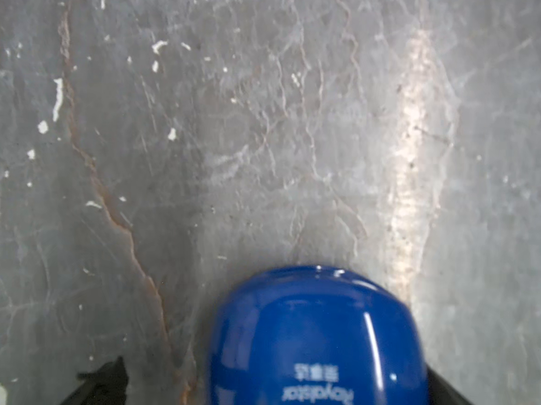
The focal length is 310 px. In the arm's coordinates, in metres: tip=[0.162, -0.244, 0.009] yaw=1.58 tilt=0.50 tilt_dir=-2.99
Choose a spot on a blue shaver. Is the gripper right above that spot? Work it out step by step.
Blue shaver: pixel (316, 375)
Spot straight below the gripper: (261, 374)
Offset right in the picture ≈ 0.014 m
Offset up in the picture ≈ 0.013 m
Picture right, in the arm's axes = (cos(yaw), sin(yaw)) = (cos(1.58), sin(1.58)) = (-0.009, 1.000)
Picture up, in the arm's axes = (-sin(yaw), cos(yaw)) = (-1.000, -0.009)
Move = offset right × picture right + offset up × picture up = 0.014 × (-0.009, 1.000) + 0.013 × (-1.000, -0.009) = (-0.013, 0.014) m
Goal = tip + move = (0.162, -0.244) + (-0.013, 0.014) = (0.149, -0.230) m
Distance to move = √((-0.013)² + 0.014²) = 0.019 m
Lined up (within 0.02 m)? 0.019 < 0.02, so yes
